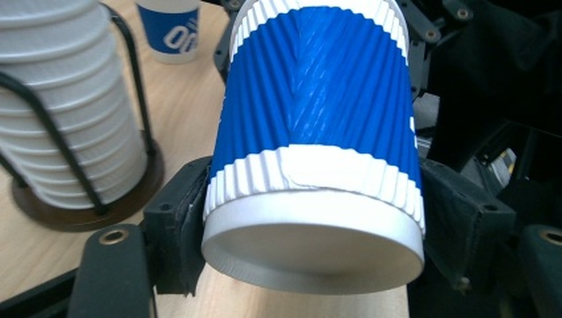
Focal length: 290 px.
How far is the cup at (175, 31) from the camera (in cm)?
33.4
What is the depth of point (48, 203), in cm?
20.4
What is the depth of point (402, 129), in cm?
7.0
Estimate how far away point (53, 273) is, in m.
0.185
